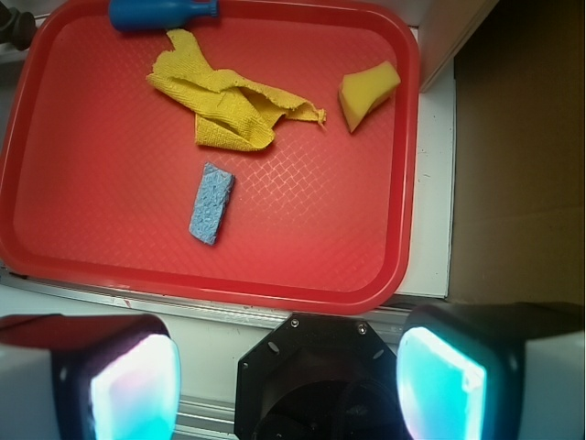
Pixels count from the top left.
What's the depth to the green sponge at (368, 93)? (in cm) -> About 26.5 cm
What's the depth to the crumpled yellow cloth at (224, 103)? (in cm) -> About 26.7 cm
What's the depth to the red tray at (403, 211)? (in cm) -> About 27.3 cm
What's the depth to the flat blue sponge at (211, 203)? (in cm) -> About 27.3 cm
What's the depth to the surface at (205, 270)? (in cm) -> About 28.3 cm
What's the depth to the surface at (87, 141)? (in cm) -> About 29.6 cm
